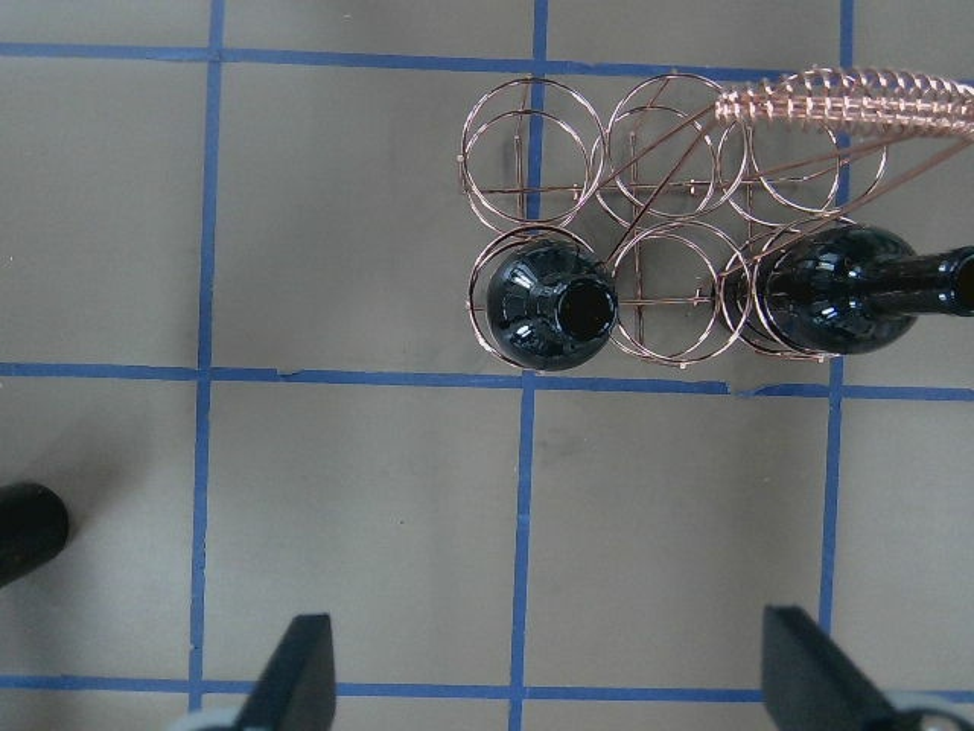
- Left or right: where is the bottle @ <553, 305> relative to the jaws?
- My answer: right.
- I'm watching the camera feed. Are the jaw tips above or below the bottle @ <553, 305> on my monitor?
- The jaw tips appear below the bottle @ <553, 305> in the frame.
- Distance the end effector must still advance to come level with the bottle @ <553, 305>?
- The bottle @ <553, 305>: 13.0 centimeters.
